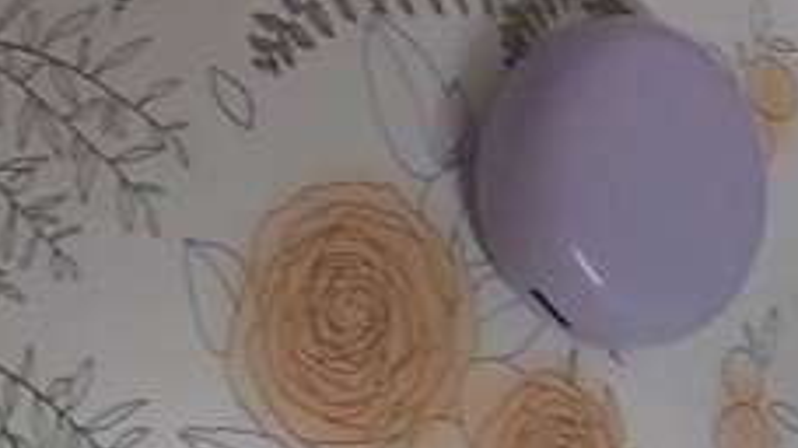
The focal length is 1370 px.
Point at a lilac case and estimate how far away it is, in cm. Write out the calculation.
Pixel: (621, 183)
Edges: (509, 68), (736, 295)
Size in pixels = sqrt((736 - 509)**2 + (295 - 68)**2) = 321 px
True size ~ 4.9 cm
Depth = focal length * true size / size in pixels = 1370 * 4.9 / 321 = 20.9 cm
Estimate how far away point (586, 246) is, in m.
0.189
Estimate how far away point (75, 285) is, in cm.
17.2
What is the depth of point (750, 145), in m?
0.206
